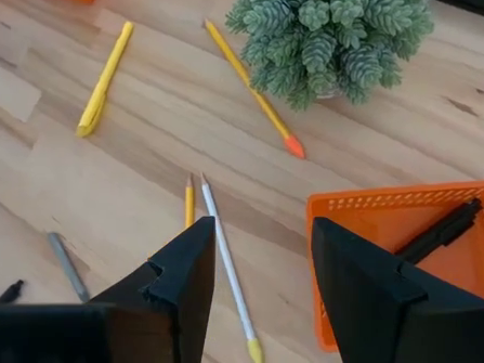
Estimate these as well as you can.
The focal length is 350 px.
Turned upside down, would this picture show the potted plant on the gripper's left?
yes
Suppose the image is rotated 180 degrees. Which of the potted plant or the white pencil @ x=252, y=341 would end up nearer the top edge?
the white pencil
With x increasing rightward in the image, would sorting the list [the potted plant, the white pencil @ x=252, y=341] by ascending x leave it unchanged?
no
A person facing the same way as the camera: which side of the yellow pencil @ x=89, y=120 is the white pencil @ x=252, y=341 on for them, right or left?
right
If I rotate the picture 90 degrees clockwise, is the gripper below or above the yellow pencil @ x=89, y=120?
below
